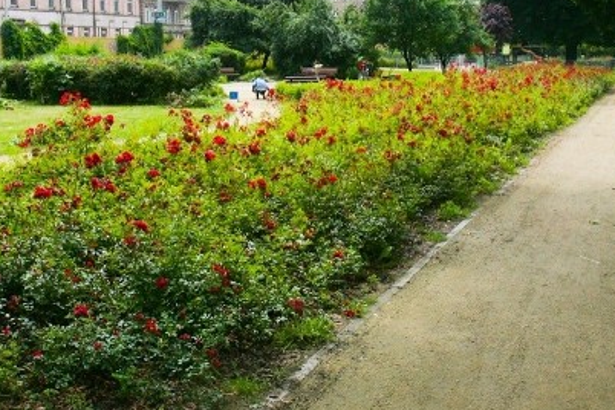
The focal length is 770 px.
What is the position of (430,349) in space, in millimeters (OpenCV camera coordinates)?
(830, 972, 5320)

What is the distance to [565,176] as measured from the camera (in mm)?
12063

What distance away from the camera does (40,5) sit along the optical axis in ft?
217

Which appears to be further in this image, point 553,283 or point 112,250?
point 553,283

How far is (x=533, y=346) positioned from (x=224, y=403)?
87.1 inches

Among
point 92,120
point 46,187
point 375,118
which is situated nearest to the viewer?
point 46,187

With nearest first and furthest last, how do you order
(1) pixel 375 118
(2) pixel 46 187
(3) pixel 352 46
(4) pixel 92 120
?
(2) pixel 46 187 → (4) pixel 92 120 → (1) pixel 375 118 → (3) pixel 352 46

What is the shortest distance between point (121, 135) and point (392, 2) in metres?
30.9

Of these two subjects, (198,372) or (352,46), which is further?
(352,46)

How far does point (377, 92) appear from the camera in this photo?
16074mm

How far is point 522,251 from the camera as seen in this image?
7750mm

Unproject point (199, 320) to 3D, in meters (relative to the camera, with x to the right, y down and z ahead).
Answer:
(-0.69, 0.73, 4.95)

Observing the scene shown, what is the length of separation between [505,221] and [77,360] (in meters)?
5.87

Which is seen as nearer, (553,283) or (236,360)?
(236,360)

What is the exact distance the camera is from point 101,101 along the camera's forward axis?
78.3 feet

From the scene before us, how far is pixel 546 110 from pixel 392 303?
13.6m

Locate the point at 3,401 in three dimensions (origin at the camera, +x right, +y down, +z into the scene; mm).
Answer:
(-1730, 1116, 4422)

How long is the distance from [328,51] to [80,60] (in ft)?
47.8

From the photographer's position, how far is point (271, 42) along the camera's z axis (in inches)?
1575

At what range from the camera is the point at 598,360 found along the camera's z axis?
17.0 ft

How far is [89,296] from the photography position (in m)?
5.22

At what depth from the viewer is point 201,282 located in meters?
5.15

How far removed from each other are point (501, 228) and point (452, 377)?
406cm
